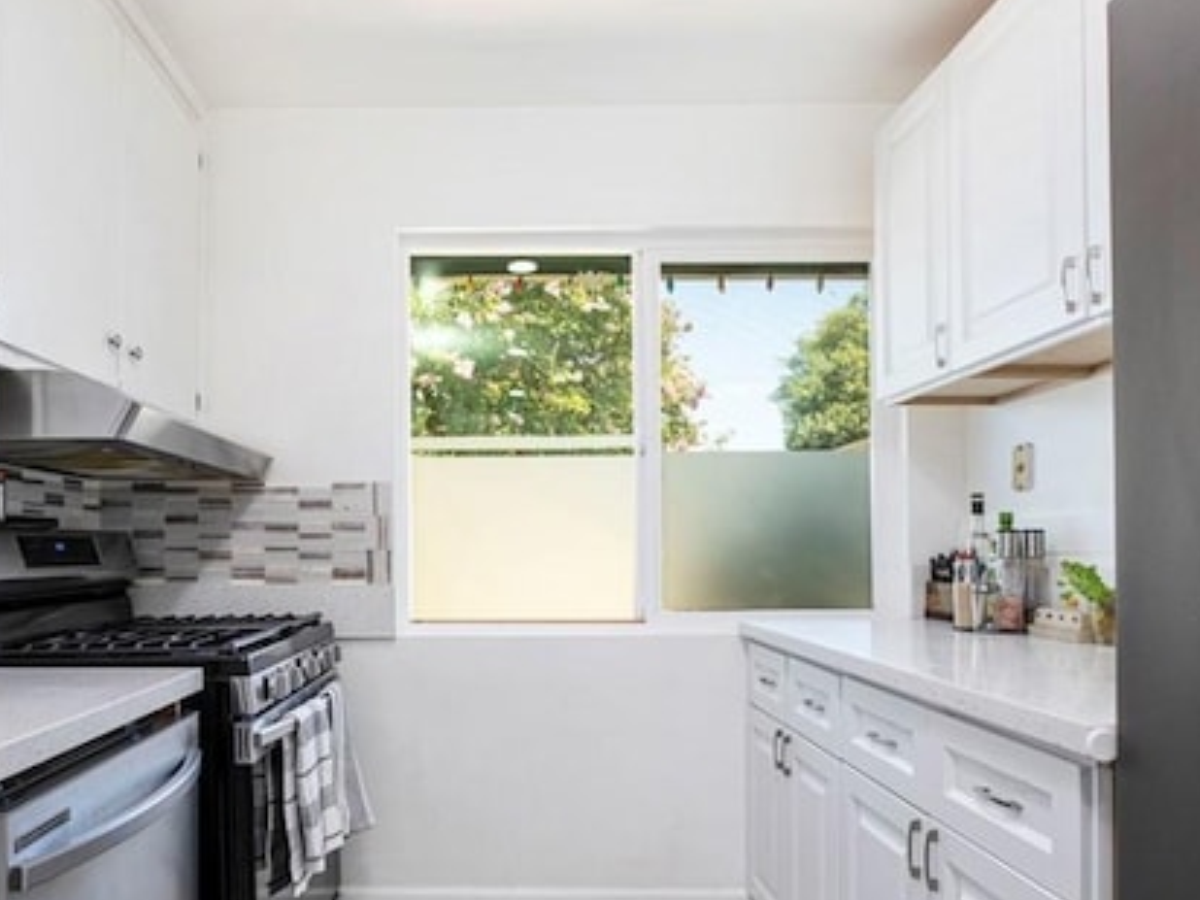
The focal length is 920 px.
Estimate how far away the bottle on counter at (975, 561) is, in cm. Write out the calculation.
Endpoints: (972, 491), (972, 631)
Physical size ≈ 35.8 cm
Size in the image = 631 - 491 = 140 px
Depth = focal length × physical size / size in the image = 920 × 35.8 / 140 = 235.3 cm
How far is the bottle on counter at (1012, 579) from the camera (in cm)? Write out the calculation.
Endpoints: (1008, 511), (1012, 633)
Physical size ≈ 29.8 cm
Size in the image = √((1012 - 1008)² + (633 - 511)²) = 122 px
Depth = focal length × physical size / size in the image = 920 × 29.8 / 122 = 224.7 cm
